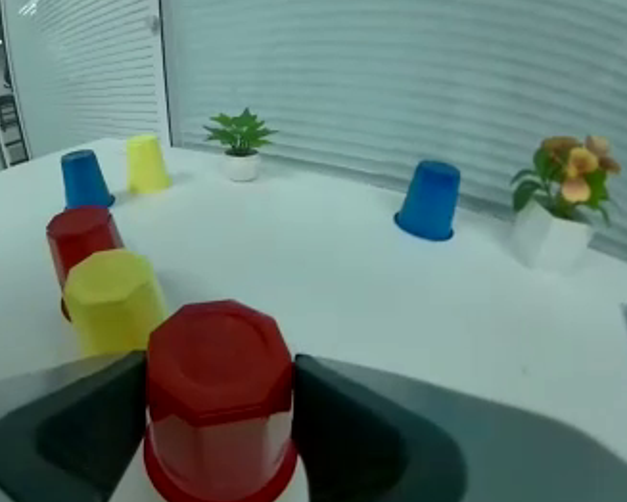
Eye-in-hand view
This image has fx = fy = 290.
Looking at this photo, is the yellow cup at [110, 299] or the surface at [4, 263] farther from where the picture was taken?

the surface at [4, 263]

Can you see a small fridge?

no

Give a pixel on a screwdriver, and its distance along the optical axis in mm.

not in view

Point to an upturned red cup, then give the depth in mm.

[221, 405], 71 millimetres

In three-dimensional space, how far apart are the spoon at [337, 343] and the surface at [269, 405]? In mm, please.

not in frame

